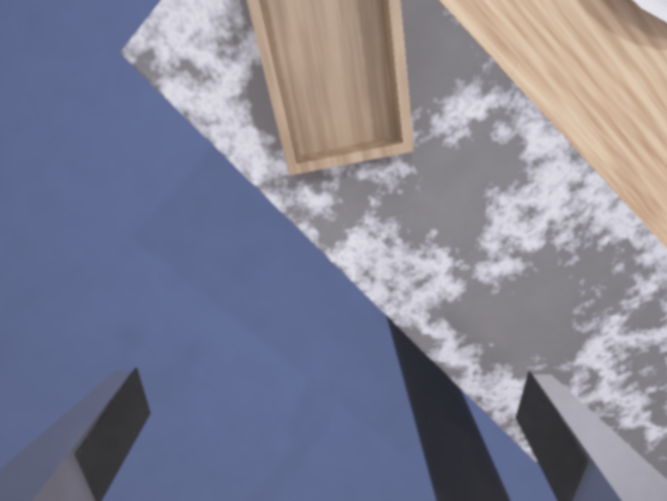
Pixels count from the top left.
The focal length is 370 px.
[INFO] the tray located at (333, 69) z-depth (inches): 9.5
[INFO] proximity winner point (666, 59) vs point (330, 272): point (666, 59)
[INFO] direct distance point (520, 201)–the tray located at (333, 69) (inches): 6.7
[INFO] camera depth of point (372, 330) (inches): 56.0
